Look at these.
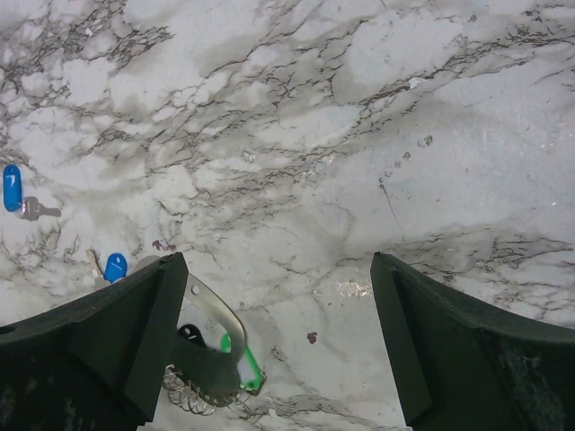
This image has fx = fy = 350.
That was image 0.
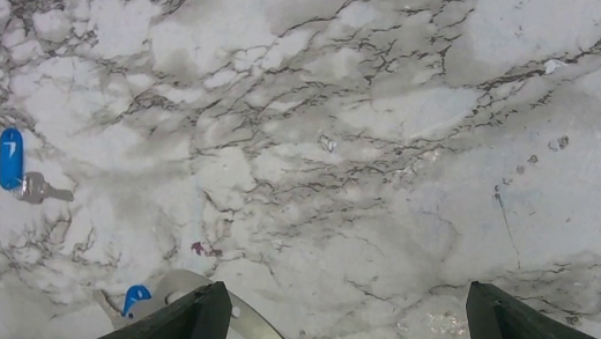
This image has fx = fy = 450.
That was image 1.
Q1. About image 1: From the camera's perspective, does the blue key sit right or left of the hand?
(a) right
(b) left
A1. (b) left

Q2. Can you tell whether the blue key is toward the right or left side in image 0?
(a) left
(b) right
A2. (a) left

